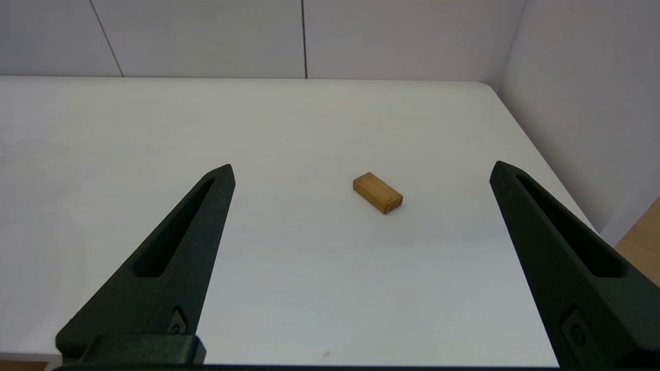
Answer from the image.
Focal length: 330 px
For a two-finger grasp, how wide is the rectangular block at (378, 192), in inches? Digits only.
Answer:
1.3
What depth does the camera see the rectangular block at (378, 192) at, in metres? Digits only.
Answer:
0.394
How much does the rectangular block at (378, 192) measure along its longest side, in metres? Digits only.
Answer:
0.062
